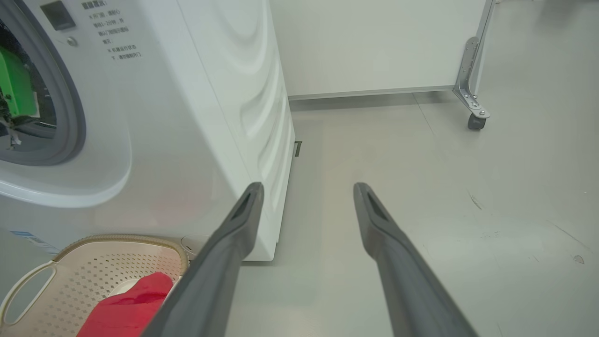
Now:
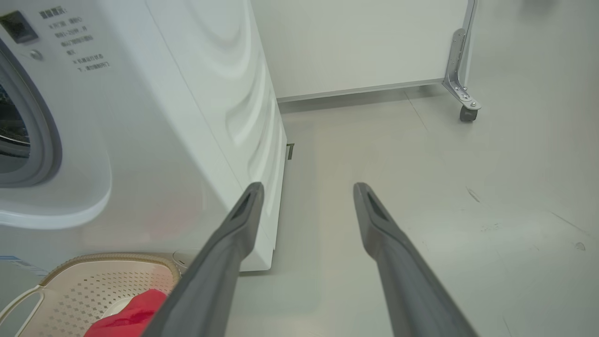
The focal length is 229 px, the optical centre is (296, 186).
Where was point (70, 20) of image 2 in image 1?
[109, 12]
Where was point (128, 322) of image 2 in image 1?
[134, 301]
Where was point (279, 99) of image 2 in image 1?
[290, 97]
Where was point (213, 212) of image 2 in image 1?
[223, 200]
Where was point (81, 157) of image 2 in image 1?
[103, 141]
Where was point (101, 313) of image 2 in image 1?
[107, 292]
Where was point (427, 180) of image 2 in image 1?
[431, 185]
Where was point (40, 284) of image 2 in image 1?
[53, 260]
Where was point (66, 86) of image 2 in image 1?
[97, 72]
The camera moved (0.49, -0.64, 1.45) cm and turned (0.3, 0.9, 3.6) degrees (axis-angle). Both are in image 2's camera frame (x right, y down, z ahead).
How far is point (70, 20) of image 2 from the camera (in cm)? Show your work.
In image 1: (109, 12)
Lens distortion: too large to triangulate
Depth by eye ≈ 15.3 cm
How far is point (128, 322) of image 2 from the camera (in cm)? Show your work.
In image 1: (134, 301)
Lens distortion: small
Corrected for the turn = (134, 301) rotated by (-0.3, -0.9, -3.6) degrees = (136, 314)
Shift in x = 136 − 128 = 8 px, too small to triangulate
Depth by eye ≈ 39.0 cm
